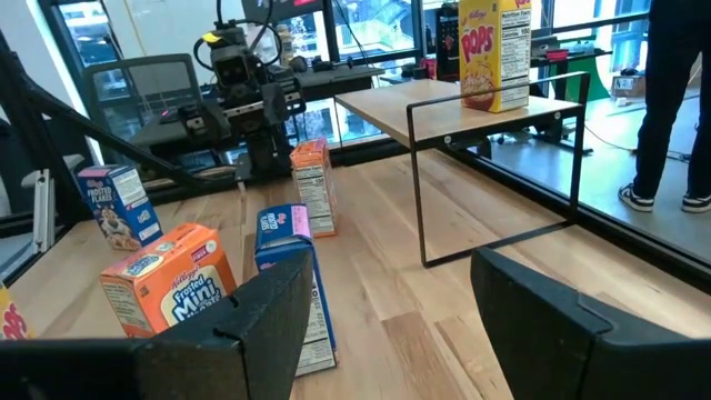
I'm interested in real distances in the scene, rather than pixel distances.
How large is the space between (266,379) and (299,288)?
23 millimetres

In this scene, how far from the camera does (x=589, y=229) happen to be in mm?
433

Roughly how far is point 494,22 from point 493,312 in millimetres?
361

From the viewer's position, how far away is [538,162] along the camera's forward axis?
9.494 feet

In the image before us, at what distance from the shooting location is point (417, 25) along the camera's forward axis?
11.311 ft

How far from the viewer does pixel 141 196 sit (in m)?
0.53

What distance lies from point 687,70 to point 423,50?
2261 mm

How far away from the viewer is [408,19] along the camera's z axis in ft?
11.30

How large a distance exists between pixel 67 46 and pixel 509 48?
3907mm

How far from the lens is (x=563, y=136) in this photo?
3.25 meters

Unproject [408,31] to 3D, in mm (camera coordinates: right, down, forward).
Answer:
(428, -1633, 3475)

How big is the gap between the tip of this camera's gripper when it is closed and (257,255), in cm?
16.0

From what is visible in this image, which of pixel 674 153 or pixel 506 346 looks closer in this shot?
pixel 506 346

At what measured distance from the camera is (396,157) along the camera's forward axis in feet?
2.58

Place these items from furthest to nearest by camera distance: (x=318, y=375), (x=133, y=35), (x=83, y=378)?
(x=133, y=35) > (x=318, y=375) > (x=83, y=378)

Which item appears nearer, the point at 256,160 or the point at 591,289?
the point at 591,289

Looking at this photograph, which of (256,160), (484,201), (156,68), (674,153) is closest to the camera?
(484,201)

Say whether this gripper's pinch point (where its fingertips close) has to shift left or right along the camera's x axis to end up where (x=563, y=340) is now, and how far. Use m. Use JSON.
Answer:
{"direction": "right", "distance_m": 0.025}

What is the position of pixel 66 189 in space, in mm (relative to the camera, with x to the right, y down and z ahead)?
(-545, -21, 654)

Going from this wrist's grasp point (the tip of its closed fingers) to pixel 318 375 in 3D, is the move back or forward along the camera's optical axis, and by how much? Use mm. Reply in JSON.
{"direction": "forward", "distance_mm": 187}

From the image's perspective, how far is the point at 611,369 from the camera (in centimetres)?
5.4

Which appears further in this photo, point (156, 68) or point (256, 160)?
point (156, 68)

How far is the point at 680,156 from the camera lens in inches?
103.28

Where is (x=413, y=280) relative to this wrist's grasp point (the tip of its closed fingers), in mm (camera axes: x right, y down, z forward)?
(44, 68, 284)

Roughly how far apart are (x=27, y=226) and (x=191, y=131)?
1.394ft

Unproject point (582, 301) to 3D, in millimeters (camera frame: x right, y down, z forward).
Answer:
(43, 20, 70)

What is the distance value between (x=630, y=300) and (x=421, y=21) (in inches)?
142.03
